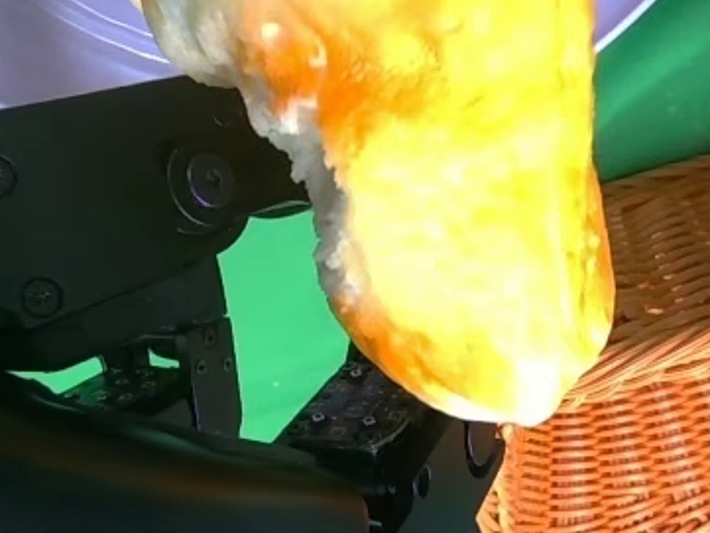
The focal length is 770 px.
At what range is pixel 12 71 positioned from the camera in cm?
18.6

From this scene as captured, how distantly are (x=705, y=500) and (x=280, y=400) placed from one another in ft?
0.649

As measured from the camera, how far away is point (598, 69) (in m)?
0.221

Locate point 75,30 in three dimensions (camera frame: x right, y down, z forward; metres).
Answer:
(-0.067, -0.057, 0.189)

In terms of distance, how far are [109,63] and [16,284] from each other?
0.383ft

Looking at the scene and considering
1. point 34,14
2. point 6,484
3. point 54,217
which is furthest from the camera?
point 34,14

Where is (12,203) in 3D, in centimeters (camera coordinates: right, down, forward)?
(-4.2, -0.8, 9.4)

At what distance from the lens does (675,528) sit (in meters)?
0.335

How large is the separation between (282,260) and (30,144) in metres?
0.171

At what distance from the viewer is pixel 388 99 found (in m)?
0.087

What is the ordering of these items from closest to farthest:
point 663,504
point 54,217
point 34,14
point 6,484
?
point 6,484, point 54,217, point 34,14, point 663,504

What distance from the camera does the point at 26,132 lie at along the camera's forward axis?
0.312ft

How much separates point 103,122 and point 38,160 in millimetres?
10

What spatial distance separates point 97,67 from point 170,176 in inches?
4.12

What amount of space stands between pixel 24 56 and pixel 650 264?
0.180m

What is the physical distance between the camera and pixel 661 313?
209 mm

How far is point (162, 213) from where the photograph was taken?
108mm

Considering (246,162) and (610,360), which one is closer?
(246,162)

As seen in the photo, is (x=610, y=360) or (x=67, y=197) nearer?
(x=67, y=197)

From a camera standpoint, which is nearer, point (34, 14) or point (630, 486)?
point (34, 14)

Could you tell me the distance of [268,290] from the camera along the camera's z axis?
27.7 centimetres

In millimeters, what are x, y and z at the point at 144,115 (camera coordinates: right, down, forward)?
(-28, -20, 105)

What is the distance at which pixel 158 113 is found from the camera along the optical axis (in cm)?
10.7
